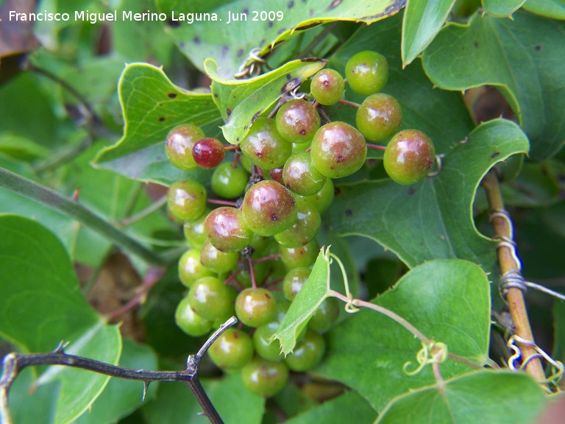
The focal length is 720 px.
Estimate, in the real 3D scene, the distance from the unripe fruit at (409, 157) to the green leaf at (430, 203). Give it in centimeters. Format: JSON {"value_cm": 2.3}
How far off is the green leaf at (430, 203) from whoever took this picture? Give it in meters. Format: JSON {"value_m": 0.129}
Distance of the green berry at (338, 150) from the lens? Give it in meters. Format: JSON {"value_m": 0.105}
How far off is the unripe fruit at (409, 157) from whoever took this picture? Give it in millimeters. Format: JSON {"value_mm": 108}
